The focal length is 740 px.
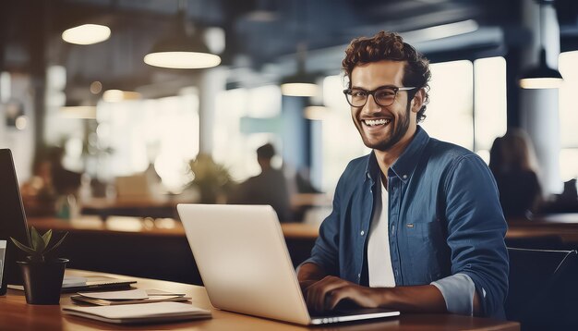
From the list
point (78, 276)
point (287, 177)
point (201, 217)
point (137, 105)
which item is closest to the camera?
point (201, 217)

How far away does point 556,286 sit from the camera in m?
2.59

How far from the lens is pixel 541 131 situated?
6648 millimetres

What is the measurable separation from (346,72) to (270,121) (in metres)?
7.81

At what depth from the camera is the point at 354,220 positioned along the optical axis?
2.81 m

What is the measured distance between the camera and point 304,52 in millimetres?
10336

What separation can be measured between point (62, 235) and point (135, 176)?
7.41 m

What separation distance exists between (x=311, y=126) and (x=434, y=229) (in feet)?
26.2

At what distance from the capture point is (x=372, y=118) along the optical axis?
9.61 feet

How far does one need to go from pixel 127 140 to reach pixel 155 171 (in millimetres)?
967

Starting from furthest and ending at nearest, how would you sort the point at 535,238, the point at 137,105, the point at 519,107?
the point at 137,105 > the point at 519,107 > the point at 535,238

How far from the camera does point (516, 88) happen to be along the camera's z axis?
7.08 metres

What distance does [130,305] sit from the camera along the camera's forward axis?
180cm

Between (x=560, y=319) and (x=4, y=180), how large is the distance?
2.12 meters

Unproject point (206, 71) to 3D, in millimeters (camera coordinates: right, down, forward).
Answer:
(-1278, -1450, 11422)

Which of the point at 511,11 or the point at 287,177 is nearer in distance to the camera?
the point at 511,11

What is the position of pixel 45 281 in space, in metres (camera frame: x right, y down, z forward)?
(-0.66, 0.31, 2.01)

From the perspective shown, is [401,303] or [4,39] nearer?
[401,303]

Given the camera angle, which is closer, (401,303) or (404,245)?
(401,303)

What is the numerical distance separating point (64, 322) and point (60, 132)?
10.3 metres

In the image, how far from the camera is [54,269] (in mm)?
2029

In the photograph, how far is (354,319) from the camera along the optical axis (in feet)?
5.47

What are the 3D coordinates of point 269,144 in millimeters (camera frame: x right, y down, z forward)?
(-204, -214, 7605)
